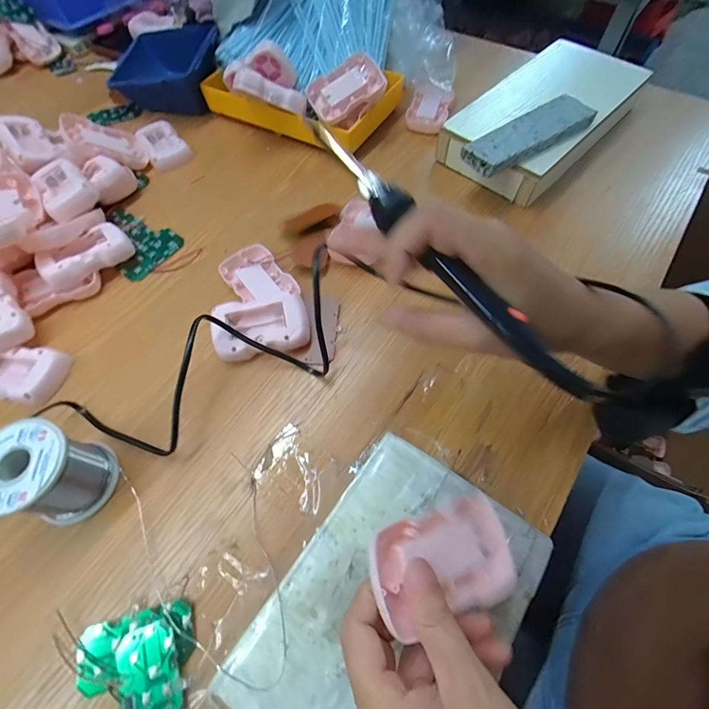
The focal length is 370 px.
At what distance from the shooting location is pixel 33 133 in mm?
464

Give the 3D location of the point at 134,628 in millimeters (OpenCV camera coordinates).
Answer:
(-146, 182, 243)

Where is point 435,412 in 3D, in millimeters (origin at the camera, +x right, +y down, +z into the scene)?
(69, 49, 312)

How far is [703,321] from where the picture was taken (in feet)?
0.748

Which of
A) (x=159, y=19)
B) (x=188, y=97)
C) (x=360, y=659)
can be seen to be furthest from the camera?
(x=159, y=19)

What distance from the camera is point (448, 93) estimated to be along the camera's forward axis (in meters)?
0.478

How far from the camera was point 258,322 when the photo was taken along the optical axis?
0.342 m

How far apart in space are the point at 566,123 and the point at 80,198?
52.8cm

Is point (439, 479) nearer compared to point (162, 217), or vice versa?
point (439, 479)

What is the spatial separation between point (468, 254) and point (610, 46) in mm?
950

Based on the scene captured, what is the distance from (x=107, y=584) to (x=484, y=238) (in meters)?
0.337

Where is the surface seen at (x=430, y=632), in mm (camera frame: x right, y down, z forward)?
(36, 131, 173)

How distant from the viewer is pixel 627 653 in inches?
10.55

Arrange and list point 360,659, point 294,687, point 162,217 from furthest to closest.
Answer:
point 162,217, point 294,687, point 360,659

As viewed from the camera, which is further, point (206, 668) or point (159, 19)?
point (159, 19)

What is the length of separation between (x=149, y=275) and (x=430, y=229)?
0.344 m

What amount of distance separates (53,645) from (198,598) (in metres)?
0.096

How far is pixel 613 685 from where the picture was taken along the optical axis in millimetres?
264

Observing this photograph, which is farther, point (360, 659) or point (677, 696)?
point (677, 696)

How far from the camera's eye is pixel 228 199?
17.38 inches

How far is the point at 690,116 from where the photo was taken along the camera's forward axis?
0.503 meters

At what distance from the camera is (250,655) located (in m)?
0.233

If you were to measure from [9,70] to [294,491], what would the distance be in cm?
83.8
